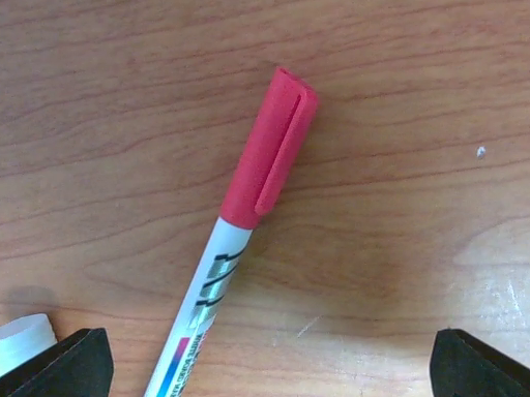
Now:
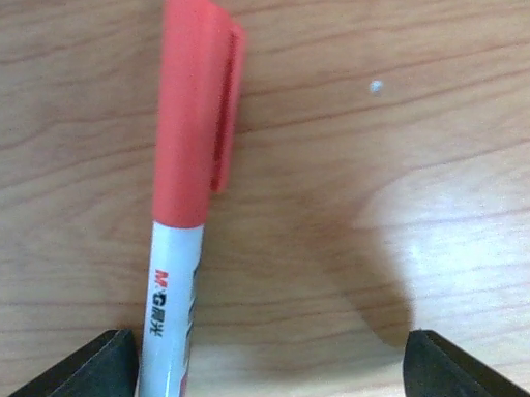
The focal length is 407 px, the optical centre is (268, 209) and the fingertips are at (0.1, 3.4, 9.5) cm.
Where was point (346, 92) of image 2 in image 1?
[453, 155]
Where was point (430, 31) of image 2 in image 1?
[528, 110]
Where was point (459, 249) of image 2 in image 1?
out of view
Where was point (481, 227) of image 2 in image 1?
out of view
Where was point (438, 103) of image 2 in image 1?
out of view
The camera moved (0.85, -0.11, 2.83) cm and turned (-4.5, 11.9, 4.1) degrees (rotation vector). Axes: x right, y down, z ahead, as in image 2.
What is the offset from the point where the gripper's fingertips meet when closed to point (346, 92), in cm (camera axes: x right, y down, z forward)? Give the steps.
Same point in image 1: (453, 155)
Lens distortion: small
Corrected for the turn = (453, 155) rotated by (4.5, -11.9, -4.1) degrees = (355, 117)
Shift in y = 117 - 92 = 25 px
Pixels from centre = 117 - 209 = -92 px
Depth = (focal length * move down - pixels from centre * move ahead) / shift = (407 * (-0.11) - (-92) * 2.83) / 25 = (-44.77 - (-260.36)) / 25 = 215.59 / 25 = 8.6 cm
Right of the camera = (x - centre x) * depth / focal length = (346 - 268) * 8.6 / 407 = 1.6 cm
Down from the camera = (y - centre y) * depth / focal length = (92 - 209) * 8.6 / 407 = -2.5 cm
From the fingertips = (right, down, depth) - fingertips = (1.6, -2.5, 8.6) - (0.1, 3.4, 9.5) = (1.5, -5.9, -0.9) cm
Would closing now pinch that exact spot? no
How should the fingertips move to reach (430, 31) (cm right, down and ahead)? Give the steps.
Same point in image 1: (528, 110)
Lens distortion: small
Corrected for the turn = (528, 110) rotated by (4.5, -11.9, -4.1) degrees = (418, 73)
Shift in y = 73 - 31 = 42 px
Pixels from centre = 73 - 209 = -136 px
Depth = (focal length * move down - pixels from centre * move ahead) / shift = (407 * (-0.11) - (-136) * 2.83) / 42 = (-44.77 - (-384.88)) / 42 = 340.11 / 42 = 8.1 cm
Right of the camera = (x - centre x) * depth / focal length = (430 - 268) * 8.1 / 407 = 3.2 cm
Down from the camera = (y - centre y) * depth / focal length = (31 - 209) * 8.1 / 407 = -3.5 cm
From the fingertips = (right, down, depth) - fingertips = (3.2, -3.5, 8.1) - (0.1, 3.4, 9.5) = (3.1, -6.9, -1.4) cm
Would closing now pinch that exact spot? no
